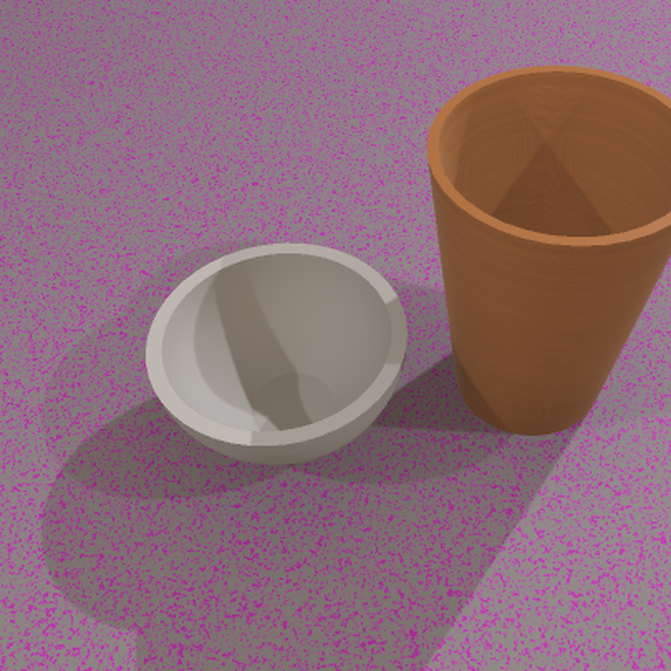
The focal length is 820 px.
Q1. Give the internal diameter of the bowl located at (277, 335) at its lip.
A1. Approximately 7 cm

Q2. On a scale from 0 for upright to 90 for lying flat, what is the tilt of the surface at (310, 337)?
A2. Approximately 39°

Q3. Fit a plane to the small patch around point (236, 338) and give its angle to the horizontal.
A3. Approximately 56°

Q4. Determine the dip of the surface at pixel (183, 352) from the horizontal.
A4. Approximately 71°

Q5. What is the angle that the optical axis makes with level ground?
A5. Approximately 50°

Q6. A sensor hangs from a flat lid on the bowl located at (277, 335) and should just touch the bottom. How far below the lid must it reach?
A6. Approximately 4 cm

